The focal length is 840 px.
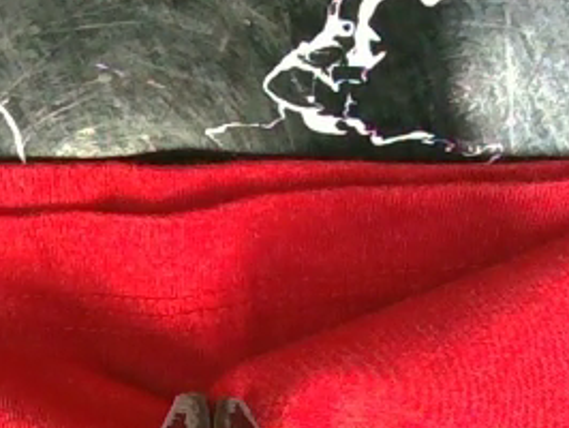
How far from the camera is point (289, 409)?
0.485 feet

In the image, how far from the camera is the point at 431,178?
0.150 m

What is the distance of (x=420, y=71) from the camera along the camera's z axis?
0.144 meters

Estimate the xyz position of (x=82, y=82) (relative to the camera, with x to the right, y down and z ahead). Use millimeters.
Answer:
(-36, -23, 149)

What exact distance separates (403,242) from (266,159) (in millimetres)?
29

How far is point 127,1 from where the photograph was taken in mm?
143

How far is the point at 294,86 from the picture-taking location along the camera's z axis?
14.7cm

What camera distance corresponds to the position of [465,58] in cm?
14.3

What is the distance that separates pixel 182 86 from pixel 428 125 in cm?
4.3

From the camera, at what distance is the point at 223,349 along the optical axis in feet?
0.533

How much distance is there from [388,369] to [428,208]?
0.095 ft

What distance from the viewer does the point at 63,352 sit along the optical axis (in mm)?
164

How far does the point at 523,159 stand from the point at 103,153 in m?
0.074

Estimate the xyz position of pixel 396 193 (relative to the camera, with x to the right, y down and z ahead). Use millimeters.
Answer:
(19, -3, 150)

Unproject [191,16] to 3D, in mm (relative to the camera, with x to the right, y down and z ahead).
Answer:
(-16, -33, 143)

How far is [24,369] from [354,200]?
7.3cm

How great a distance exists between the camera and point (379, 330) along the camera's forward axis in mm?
150

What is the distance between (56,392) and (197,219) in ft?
0.149
